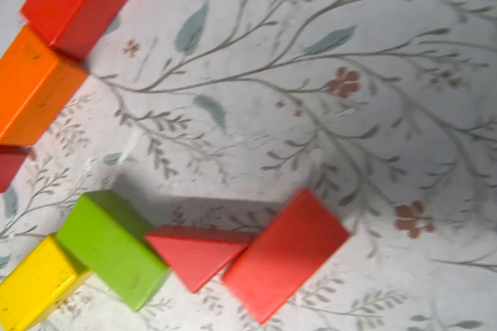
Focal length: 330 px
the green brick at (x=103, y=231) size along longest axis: 6.1 cm
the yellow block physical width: 3.1 cm
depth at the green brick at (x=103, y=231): 17.7 cm
